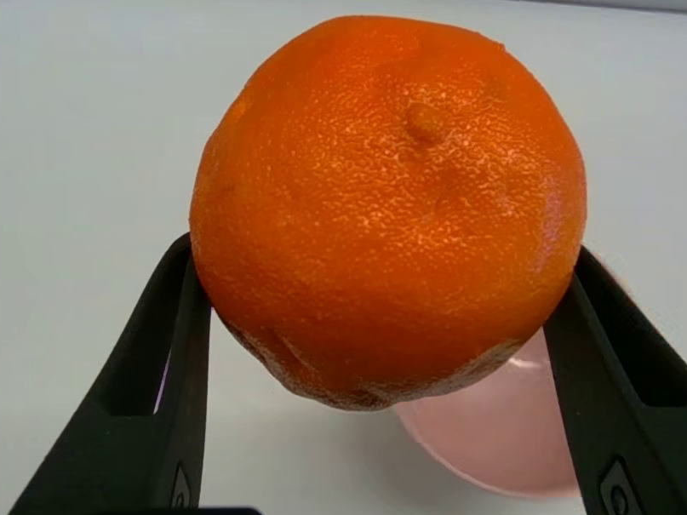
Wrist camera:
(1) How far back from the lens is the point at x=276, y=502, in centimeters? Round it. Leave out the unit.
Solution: 30
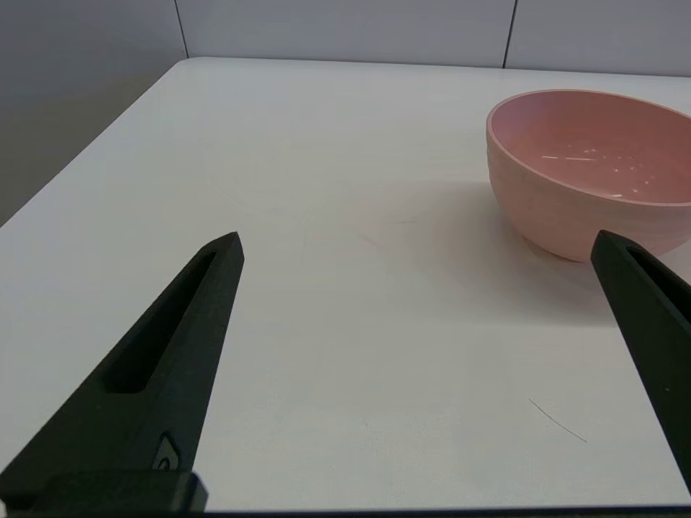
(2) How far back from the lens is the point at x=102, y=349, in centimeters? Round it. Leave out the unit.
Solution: 25
